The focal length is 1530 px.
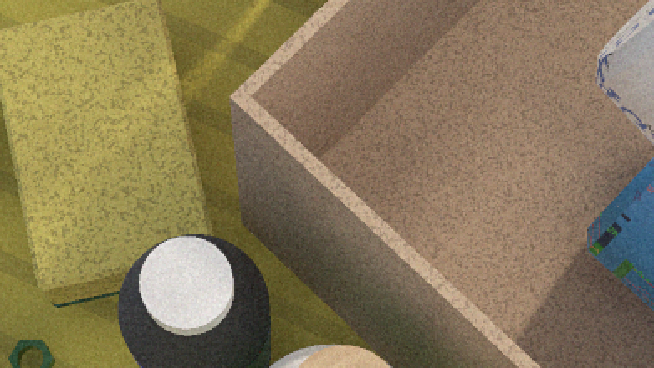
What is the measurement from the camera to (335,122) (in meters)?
0.62

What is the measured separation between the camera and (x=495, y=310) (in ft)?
2.08

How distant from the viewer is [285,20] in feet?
2.19

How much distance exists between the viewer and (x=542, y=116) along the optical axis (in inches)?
25.89

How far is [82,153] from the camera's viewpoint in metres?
0.61

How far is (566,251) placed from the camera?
64.3 centimetres

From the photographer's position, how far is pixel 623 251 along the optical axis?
585 millimetres

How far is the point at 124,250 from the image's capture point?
59.8cm
